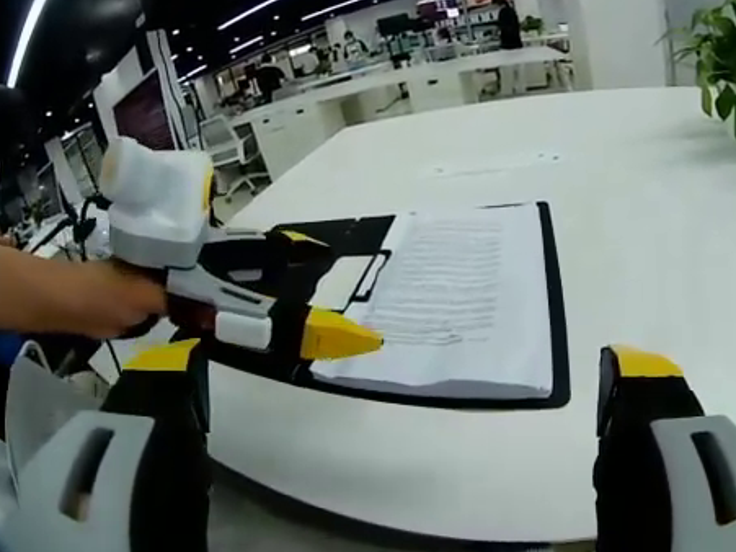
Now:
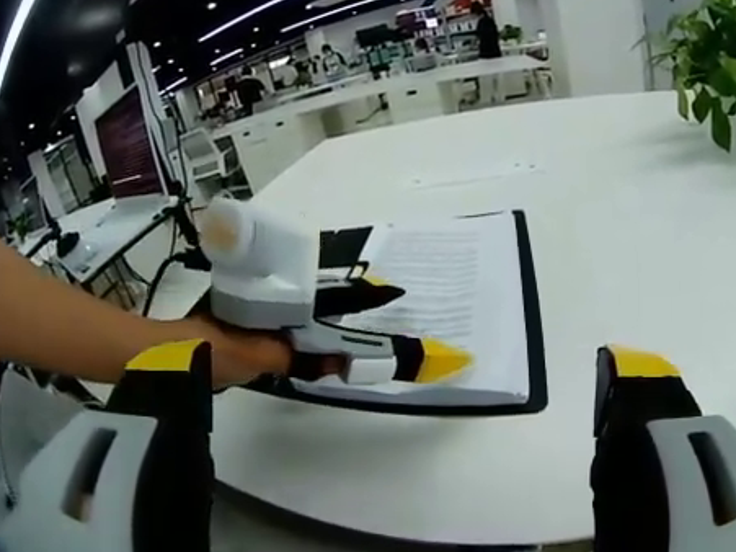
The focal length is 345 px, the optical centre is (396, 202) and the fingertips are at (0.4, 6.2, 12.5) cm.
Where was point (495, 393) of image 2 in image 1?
[517, 386]
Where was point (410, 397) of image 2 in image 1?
[429, 389]
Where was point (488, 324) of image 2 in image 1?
[512, 315]
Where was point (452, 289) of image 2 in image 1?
[475, 280]
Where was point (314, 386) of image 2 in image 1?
[332, 376]
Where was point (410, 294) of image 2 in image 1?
[433, 284]
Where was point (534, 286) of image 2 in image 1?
[558, 278]
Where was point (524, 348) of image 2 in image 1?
[548, 341]
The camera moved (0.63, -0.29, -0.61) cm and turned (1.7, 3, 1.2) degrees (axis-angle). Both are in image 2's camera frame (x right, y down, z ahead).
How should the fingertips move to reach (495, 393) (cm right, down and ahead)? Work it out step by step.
In image 1: (517, 386)
Lens distortion: too large to triangulate
Depth ≈ 23.1 cm
Right of the camera ≈ 7.6 cm
Down from the camera ≈ 14.8 cm
From the fingertips = (right, down, depth) - fingertips = (7.6, 14.8, 23.1) - (0.4, 6.2, 12.5) = (7.2, 8.6, 10.6) cm
Would closing now pinch that exact spot? no
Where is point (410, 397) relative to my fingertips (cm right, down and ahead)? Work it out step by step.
In image 1: (429, 389)
Lens distortion: too large to triangulate
Depth ≈ 25.1 cm
Right of the camera ≈ 1.1 cm
Down from the camera ≈ 16.0 cm
From the fingertips = (right, down, depth) - fingertips = (1.1, 16.0, 25.1) - (0.4, 6.2, 12.5) = (0.7, 9.8, 12.6) cm
Would closing now pinch that exact spot? no
